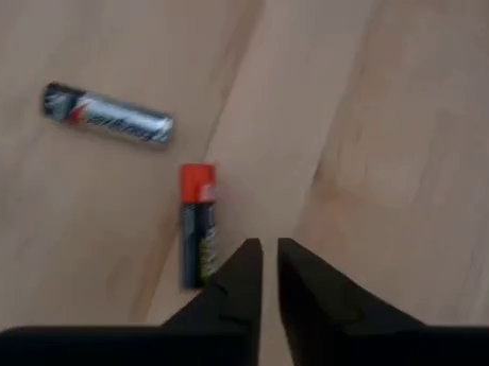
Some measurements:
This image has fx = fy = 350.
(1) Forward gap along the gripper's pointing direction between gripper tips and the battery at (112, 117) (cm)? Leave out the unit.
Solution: 3.6
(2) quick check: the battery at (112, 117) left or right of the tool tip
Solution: left
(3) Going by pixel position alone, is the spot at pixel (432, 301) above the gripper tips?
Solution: no
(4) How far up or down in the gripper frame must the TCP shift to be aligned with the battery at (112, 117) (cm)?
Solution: 3.8 up
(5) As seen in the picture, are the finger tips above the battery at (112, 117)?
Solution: no
